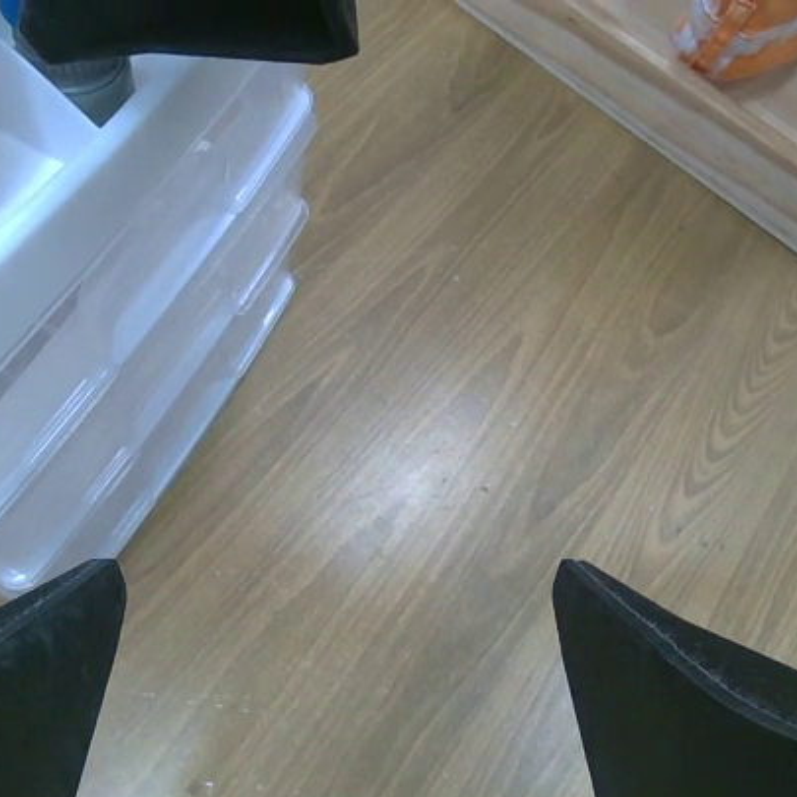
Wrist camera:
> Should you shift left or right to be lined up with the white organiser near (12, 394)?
Left, judging by the image.
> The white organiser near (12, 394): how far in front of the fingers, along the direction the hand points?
Around 8.1 cm to go.
